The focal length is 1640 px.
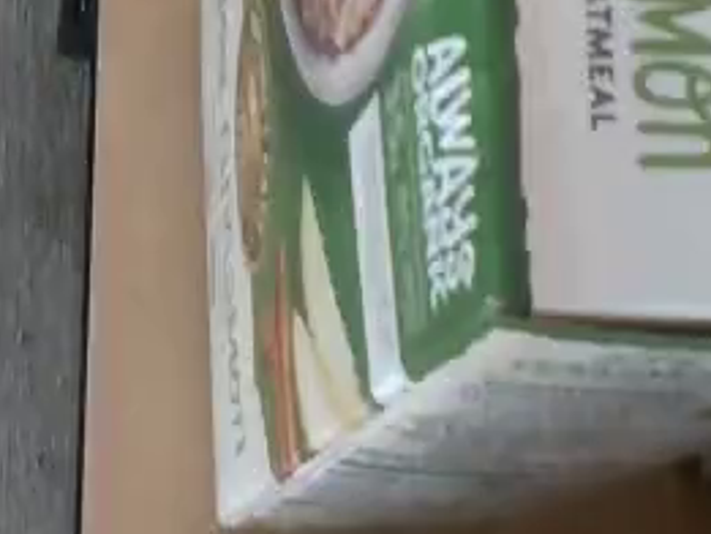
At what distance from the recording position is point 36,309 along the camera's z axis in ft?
1.46

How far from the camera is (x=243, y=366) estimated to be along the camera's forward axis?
0.998 feet

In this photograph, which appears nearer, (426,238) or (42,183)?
(426,238)

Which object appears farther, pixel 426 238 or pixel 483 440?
pixel 483 440

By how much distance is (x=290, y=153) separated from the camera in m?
0.26

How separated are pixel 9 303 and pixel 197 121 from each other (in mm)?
97

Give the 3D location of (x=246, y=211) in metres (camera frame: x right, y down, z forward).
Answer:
(-0.020, -0.010, 0.298)

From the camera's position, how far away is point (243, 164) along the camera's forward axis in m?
0.30

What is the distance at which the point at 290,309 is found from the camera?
26.0cm

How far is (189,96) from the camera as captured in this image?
15.02 inches

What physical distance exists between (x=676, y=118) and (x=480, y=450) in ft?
0.25

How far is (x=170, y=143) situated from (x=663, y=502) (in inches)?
5.51

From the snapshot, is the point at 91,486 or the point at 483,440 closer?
the point at 483,440

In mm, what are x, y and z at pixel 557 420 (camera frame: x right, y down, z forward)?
(26, 20, 214)

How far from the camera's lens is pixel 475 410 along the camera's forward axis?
8.19 inches

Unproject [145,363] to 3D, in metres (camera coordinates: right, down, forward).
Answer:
(-0.047, 0.022, 0.365)

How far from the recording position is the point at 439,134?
181 millimetres

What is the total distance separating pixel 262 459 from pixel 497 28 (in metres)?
0.13

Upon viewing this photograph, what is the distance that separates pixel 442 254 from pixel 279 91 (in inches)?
3.82

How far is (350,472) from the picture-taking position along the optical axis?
0.26 metres

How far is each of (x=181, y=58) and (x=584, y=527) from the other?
0.14 m

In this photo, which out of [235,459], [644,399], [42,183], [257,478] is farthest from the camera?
[42,183]

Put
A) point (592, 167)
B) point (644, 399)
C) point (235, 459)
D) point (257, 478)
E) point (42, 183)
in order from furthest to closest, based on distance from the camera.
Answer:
point (42, 183)
point (235, 459)
point (257, 478)
point (644, 399)
point (592, 167)
